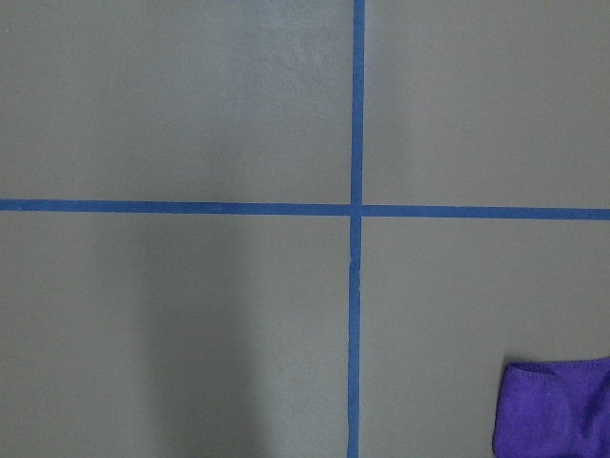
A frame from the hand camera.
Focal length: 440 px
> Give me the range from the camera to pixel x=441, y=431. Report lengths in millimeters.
384
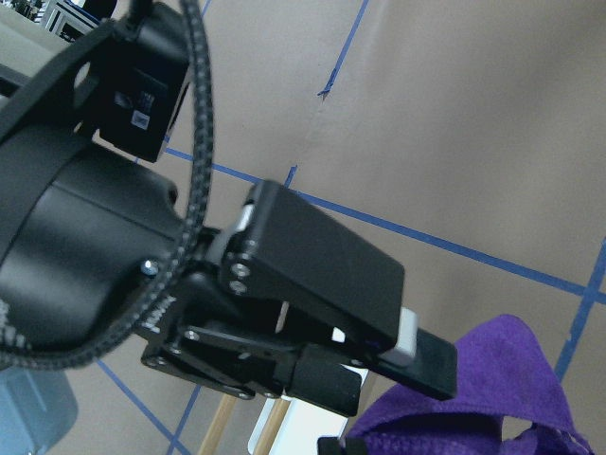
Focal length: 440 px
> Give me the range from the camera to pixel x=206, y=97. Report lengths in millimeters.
120
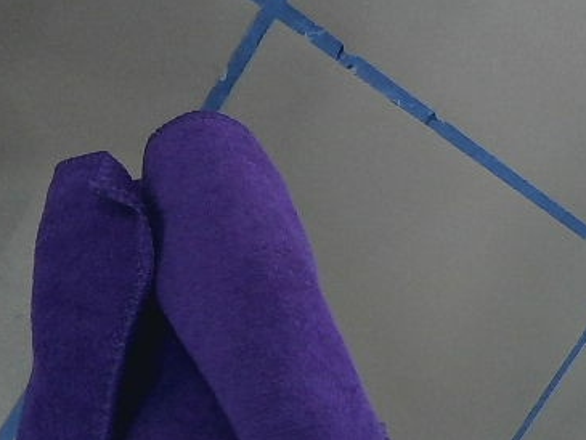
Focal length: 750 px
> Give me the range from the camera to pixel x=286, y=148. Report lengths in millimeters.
429
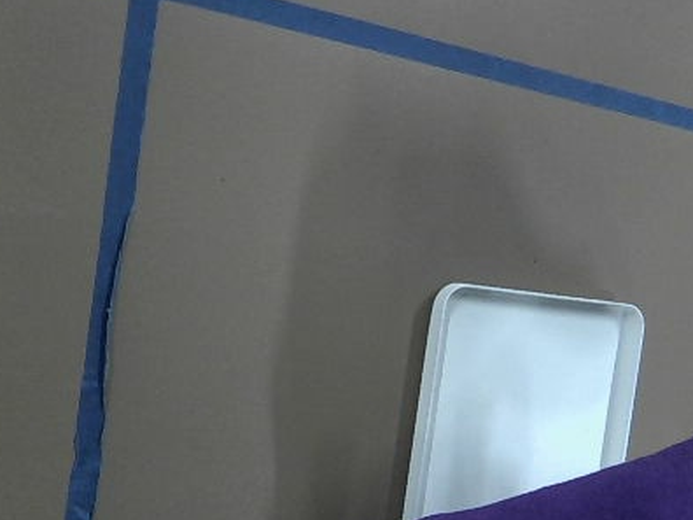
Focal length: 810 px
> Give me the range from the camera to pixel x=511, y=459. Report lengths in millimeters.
353
